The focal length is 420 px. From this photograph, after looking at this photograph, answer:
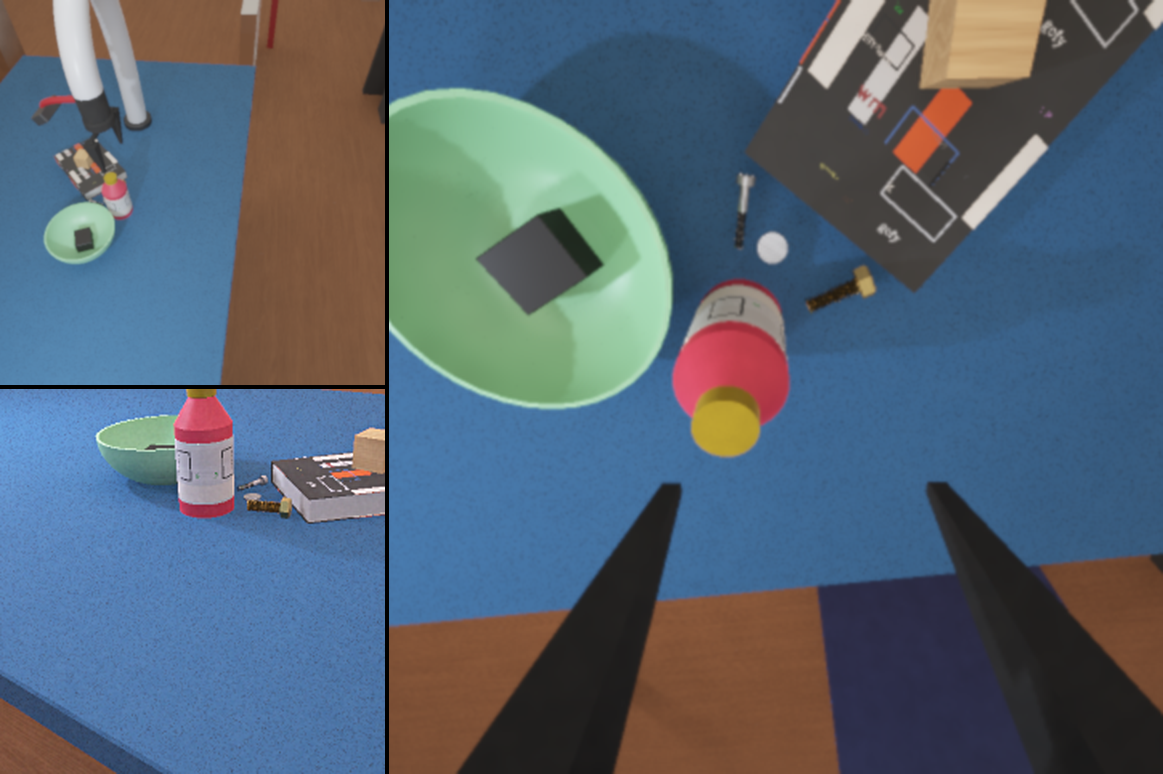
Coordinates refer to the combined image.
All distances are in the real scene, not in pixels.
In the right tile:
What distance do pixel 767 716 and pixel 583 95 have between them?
8.992 feet

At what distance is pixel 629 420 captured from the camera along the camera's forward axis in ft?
1.115

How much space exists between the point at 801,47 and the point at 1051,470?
15.00 inches

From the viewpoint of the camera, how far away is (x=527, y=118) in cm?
20.5

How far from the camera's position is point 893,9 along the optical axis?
7.79 inches

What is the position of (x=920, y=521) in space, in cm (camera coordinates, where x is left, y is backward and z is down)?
(-14.0, -40.5, 13.0)

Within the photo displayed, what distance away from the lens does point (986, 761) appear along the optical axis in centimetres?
113.5

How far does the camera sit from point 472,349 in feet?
0.880

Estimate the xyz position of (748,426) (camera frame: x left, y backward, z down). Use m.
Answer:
(0.012, -0.184, 0.017)

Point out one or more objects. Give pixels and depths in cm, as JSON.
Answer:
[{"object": "bowl", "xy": [466, 198], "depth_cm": 24.8}, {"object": "bolt", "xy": [845, 289], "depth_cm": 27.8}, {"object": "block", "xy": [980, 43], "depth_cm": 17.6}, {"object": "book", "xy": [930, 142], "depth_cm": 22.5}, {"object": "bottle", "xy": [733, 368], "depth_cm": 19.6}, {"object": "coin", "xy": [772, 247], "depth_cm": 27.4}]

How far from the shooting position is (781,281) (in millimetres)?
287

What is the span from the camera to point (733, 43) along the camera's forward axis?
224mm

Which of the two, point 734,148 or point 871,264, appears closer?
point 734,148

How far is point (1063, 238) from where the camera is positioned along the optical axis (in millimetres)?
277

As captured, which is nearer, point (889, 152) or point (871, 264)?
point (889, 152)

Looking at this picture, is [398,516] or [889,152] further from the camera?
[398,516]

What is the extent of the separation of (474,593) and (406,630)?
1961 millimetres

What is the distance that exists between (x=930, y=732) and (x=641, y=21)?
1.621m
